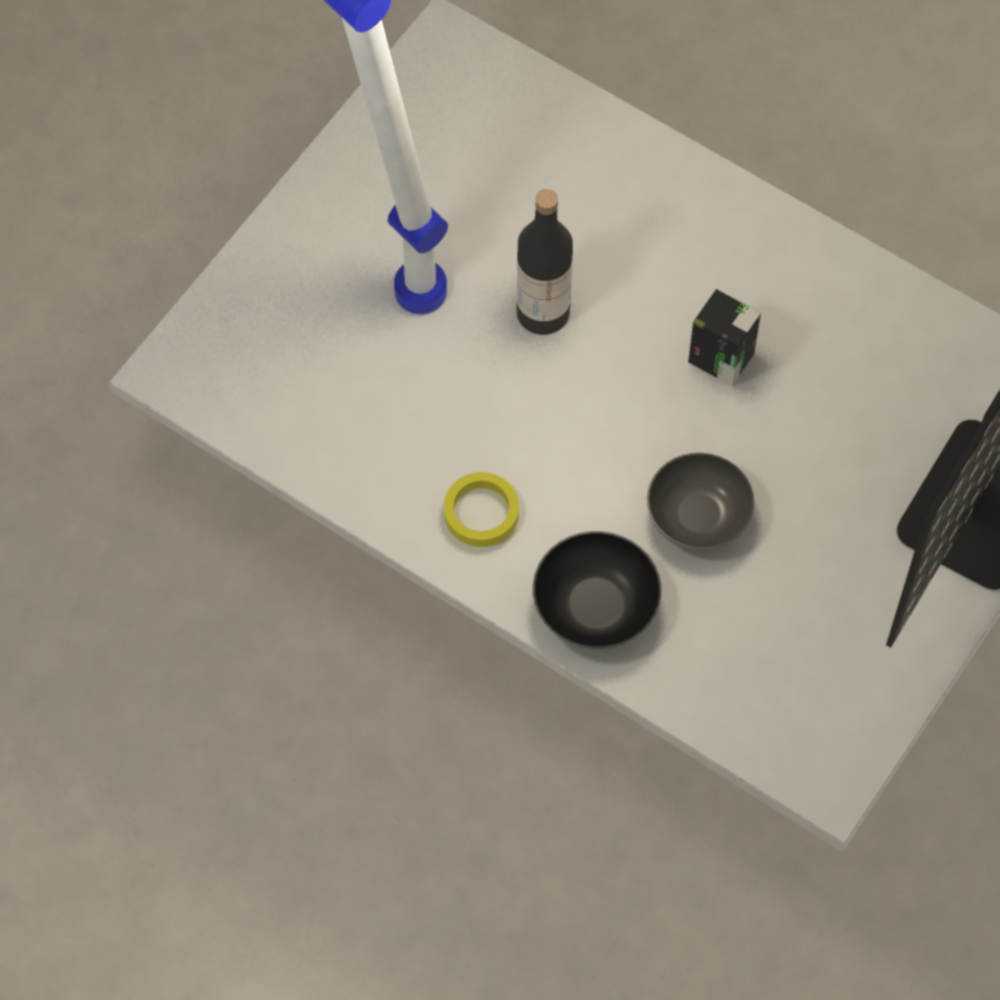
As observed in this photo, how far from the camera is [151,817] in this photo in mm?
4486

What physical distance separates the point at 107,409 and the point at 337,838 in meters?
0.84

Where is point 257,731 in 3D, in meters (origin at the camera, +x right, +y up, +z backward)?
(-0.377, -0.360, -4.549)

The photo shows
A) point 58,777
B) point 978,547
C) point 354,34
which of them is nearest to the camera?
point 354,34

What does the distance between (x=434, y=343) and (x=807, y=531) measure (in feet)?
1.93

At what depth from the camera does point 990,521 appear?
398.5 centimetres

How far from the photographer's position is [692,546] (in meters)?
3.93

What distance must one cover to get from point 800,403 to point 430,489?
0.53 m

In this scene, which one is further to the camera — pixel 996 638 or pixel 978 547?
pixel 996 638

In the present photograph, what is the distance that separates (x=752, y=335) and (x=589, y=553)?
0.38m

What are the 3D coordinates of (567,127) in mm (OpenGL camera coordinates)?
(99, 544, -4276)

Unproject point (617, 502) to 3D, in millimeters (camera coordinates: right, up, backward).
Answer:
(161, -3, -4007)

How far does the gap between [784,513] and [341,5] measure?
40.04 inches

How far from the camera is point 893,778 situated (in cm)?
451.7

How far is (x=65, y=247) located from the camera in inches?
194.20

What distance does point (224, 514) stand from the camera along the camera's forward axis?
471.4cm

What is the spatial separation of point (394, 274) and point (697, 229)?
0.44 metres

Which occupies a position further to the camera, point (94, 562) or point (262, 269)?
point (94, 562)

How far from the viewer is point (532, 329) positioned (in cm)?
411.5

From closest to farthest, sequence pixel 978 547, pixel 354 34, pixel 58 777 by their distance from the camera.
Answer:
pixel 354 34 < pixel 978 547 < pixel 58 777

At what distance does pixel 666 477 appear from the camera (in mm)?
3998

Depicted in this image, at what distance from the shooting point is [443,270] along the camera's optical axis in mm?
4132
